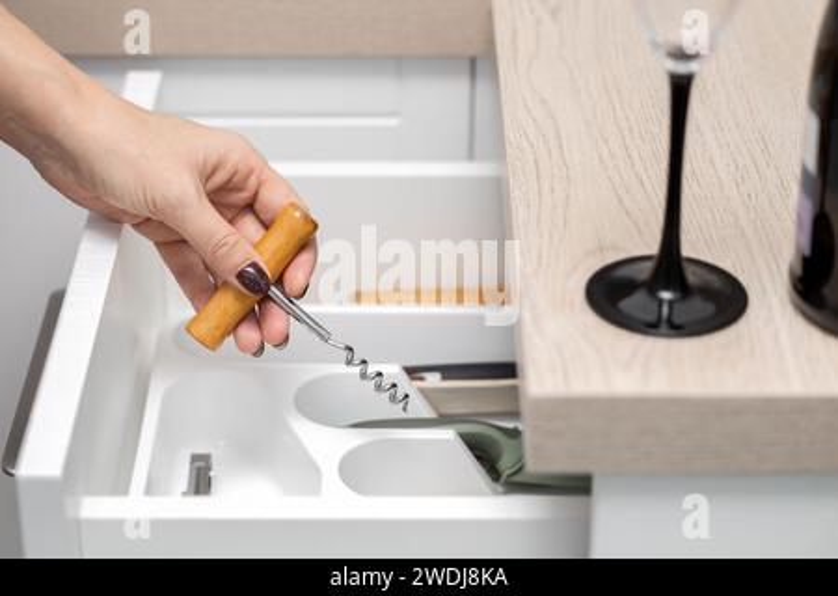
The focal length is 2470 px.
The metal corkscrew shaft appears at a camera distance of 1.139 m.
In this photo, of the wine glass stem located at 673,216 and the green utensil located at 490,451, the one closer to the camera is the wine glass stem.
The photo places the point at 829,235 at a depth of 0.974 m.
The vector from the point at 516,189 to the wine glass stem located at 673,216 has a length of 0.118 m.
The point at 650,334 sits 0.983 m from the camera.
